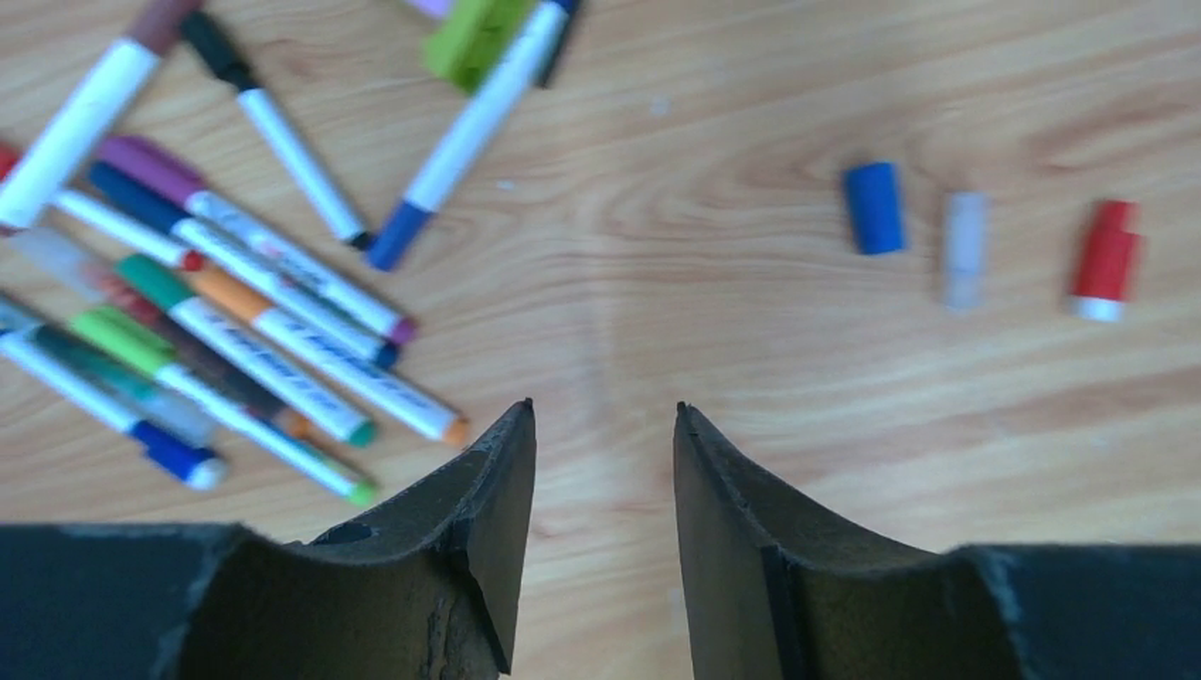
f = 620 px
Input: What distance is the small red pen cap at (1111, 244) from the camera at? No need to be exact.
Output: It's about 21 centimeters away.
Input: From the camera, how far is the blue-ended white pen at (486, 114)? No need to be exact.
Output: Looks like 22 centimeters.
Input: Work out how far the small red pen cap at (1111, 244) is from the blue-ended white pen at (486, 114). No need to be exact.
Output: My estimate is 22 centimeters.
